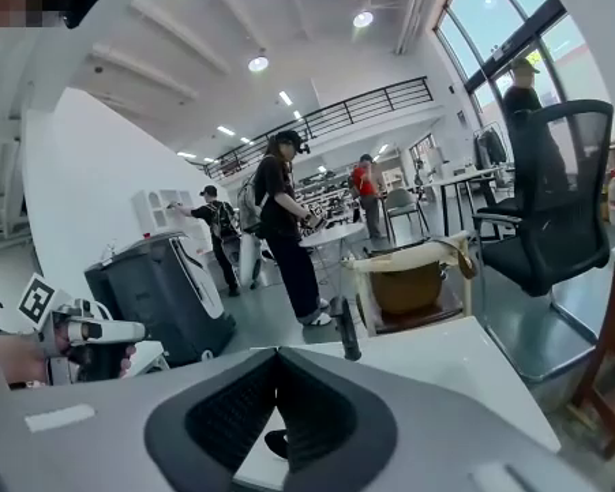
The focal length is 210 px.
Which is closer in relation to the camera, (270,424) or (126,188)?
(270,424)

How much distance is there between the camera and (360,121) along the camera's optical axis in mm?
5282

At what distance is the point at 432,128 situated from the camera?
5301mm

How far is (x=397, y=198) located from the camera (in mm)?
2882

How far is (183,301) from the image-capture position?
1.360 m

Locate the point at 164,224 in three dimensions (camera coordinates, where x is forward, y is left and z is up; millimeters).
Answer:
(2643, 2129, 339)

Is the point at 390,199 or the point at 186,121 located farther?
the point at 186,121

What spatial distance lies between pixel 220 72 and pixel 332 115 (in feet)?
11.280

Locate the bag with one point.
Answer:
(276,444)

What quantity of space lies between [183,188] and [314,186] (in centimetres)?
365.6

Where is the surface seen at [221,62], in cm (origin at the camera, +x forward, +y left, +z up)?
(409.7, 210.2, 491.9)

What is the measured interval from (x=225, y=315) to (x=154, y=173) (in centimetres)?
284.5

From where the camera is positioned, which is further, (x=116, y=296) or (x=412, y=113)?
(x=412, y=113)

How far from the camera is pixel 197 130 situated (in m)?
5.334

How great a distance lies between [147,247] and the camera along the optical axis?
1.187m

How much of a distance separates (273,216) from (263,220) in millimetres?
85

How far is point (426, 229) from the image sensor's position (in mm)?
3055

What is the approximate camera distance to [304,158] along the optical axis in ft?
19.091
